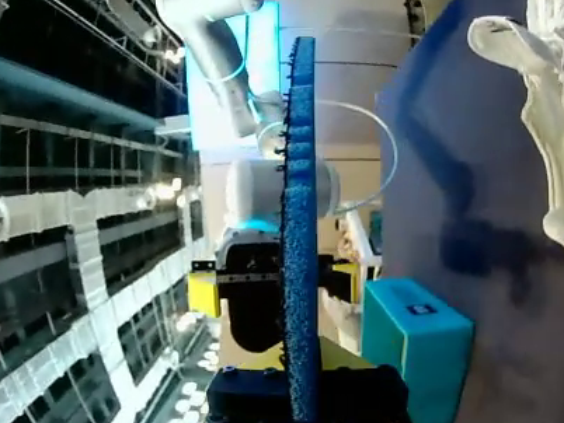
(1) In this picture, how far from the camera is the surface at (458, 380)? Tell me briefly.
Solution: In this image, the depth of the surface at (458, 380) is roughly 43 cm.
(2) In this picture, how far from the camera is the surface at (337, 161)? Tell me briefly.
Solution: In this image, the depth of the surface at (337, 161) is roughly 236 cm.
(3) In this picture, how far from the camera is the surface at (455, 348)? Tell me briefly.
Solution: In this image, the depth of the surface at (455, 348) is roughly 43 cm.
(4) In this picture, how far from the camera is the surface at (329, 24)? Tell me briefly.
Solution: In this image, the depth of the surface at (329, 24) is roughly 206 cm.
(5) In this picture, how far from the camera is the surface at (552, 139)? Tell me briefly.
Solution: In this image, the depth of the surface at (552, 139) is roughly 18 cm.
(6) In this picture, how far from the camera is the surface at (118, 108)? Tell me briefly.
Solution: In this image, the depth of the surface at (118, 108) is roughly 459 cm.
